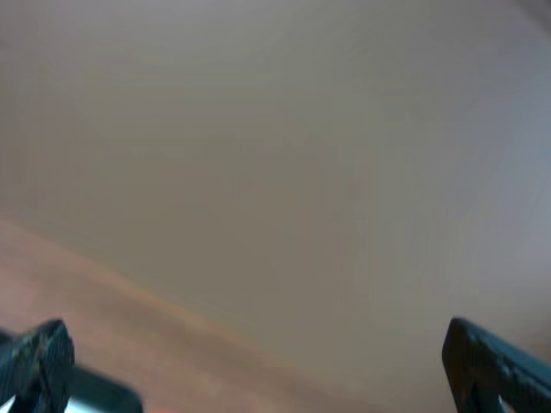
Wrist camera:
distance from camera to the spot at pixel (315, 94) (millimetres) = 597
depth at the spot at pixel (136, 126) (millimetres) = 576
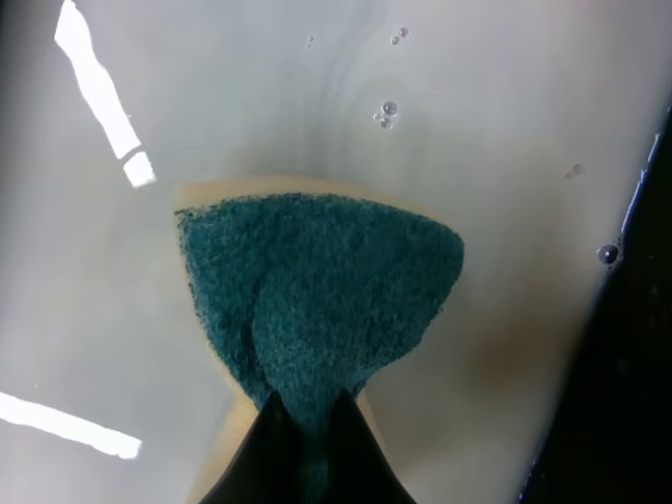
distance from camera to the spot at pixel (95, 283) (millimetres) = 117
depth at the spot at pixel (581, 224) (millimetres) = 129
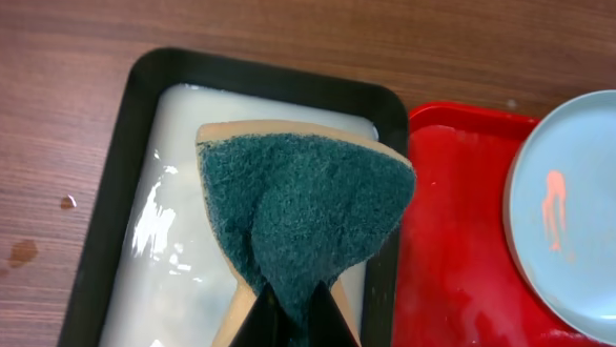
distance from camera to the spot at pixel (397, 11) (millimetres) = 303
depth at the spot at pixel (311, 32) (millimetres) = 288
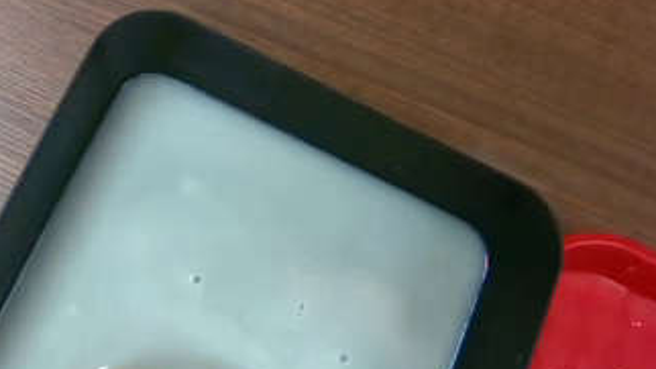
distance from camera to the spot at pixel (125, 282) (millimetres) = 246
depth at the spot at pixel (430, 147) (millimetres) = 257
